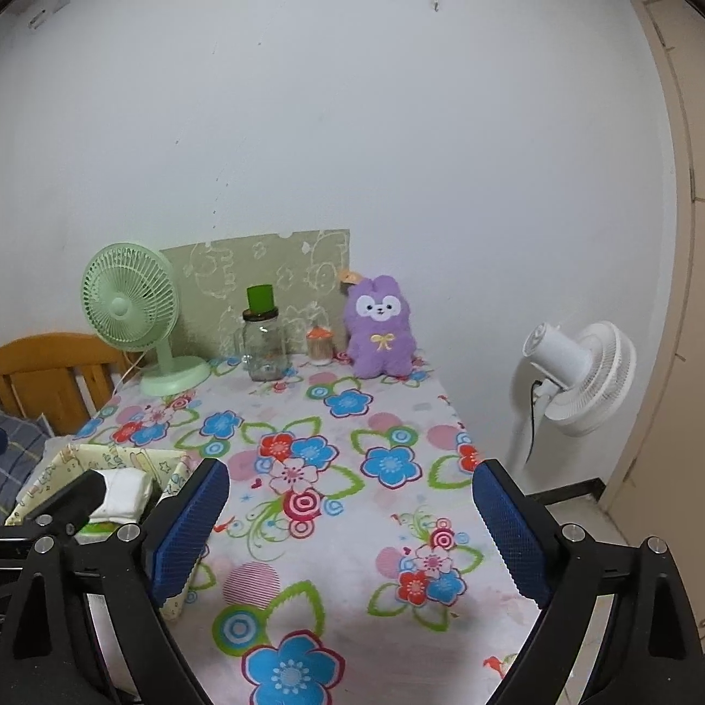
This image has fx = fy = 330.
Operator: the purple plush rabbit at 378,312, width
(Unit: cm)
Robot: about 12.3 cm
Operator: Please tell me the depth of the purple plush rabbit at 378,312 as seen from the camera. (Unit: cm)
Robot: about 65.1 cm
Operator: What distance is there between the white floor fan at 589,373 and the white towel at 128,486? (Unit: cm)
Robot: about 82.3 cm
